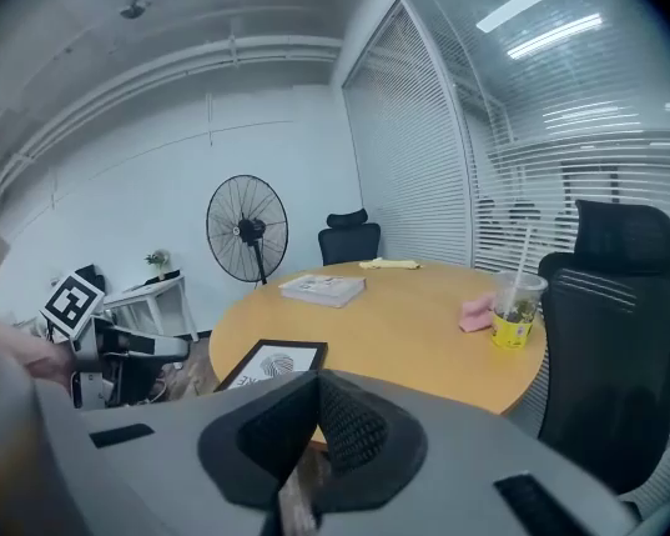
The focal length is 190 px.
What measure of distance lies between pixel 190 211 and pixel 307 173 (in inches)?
48.20

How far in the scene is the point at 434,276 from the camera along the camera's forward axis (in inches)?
26.76

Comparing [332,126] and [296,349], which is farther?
[332,126]

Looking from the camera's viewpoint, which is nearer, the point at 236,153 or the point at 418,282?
the point at 418,282

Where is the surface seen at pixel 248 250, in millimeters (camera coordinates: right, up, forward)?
(-651, 136, 1342)

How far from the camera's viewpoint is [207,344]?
63.85 inches

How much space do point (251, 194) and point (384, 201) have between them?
38.61 inches

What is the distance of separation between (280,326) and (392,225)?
1.168 metres

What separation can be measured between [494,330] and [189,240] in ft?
7.172

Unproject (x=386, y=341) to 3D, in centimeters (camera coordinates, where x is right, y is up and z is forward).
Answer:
(10.1, -14.3, 34.8)

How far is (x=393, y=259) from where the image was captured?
1.431m

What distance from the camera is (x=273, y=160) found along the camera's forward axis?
65.30 inches

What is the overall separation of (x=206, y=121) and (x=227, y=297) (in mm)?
1859

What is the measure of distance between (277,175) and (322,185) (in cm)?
45.2

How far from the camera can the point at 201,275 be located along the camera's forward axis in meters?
1.642

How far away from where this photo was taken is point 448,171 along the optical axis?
0.804 metres

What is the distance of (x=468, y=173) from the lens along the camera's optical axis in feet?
2.333

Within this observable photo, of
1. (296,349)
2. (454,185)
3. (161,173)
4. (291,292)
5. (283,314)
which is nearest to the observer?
(296,349)

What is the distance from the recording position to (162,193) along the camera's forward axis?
1394 mm

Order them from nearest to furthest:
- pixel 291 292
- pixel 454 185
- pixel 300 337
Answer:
pixel 300 337 → pixel 291 292 → pixel 454 185

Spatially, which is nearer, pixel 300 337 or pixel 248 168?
pixel 300 337

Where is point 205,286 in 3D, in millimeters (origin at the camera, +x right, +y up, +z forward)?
(-1321, -185, 1671)

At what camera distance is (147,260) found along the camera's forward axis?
1.330 metres
